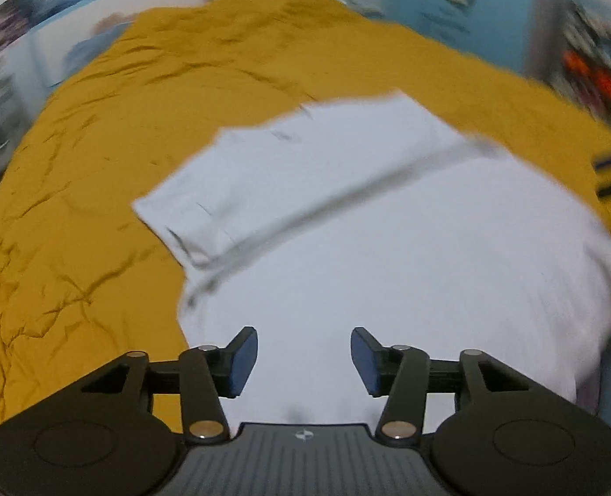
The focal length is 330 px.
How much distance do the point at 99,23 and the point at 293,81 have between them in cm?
149.9

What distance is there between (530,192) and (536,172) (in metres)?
0.055

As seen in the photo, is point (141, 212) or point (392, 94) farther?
point (392, 94)

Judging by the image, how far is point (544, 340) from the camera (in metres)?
0.230

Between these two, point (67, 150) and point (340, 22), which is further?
point (340, 22)

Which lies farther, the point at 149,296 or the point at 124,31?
the point at 124,31

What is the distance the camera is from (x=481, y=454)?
0.048m

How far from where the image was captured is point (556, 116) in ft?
1.749

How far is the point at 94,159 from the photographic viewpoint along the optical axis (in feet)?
1.907

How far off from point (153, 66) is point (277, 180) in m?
1.016

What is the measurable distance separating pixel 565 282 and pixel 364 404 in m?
0.253

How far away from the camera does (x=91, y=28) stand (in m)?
1.219

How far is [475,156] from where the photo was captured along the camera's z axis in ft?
1.437

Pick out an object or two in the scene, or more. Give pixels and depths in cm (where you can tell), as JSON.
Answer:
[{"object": "mustard-yellow bedspread", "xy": [82, 183], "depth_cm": 51.9}, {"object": "white garment", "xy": [381, 235], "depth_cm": 34.8}, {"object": "band", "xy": [302, 161]}]

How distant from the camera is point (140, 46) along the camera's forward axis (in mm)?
1074

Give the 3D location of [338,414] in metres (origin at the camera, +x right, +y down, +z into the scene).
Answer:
(0.024, 0.122, 0.218)

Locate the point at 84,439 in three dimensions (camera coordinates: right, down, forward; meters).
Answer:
(-0.046, 0.039, 0.048)

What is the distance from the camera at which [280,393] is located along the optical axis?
0.764ft
